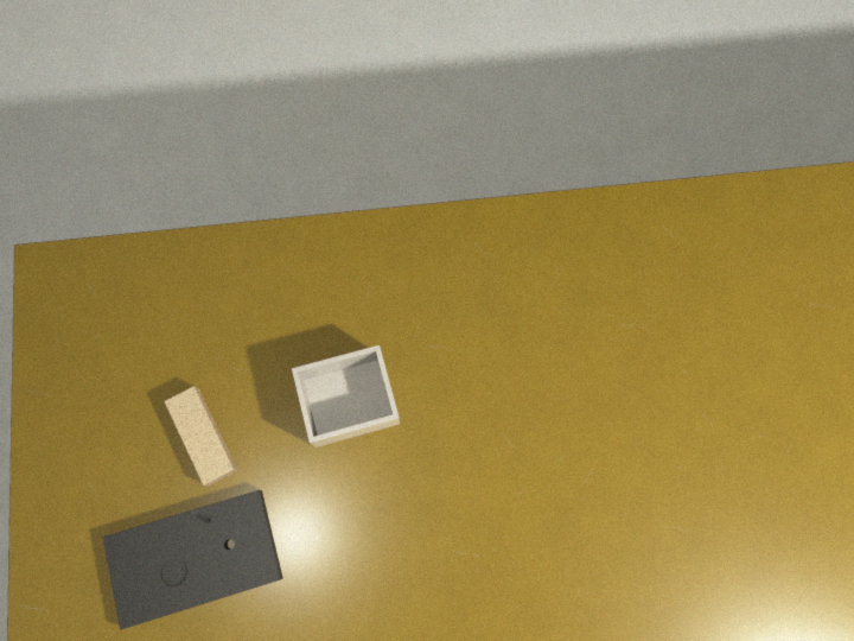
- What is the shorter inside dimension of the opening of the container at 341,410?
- 0.087 m
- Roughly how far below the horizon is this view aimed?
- 76 deg
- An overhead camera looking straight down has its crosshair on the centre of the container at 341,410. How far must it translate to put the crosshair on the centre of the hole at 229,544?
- 0.239 m
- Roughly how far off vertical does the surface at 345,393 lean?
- 90 deg
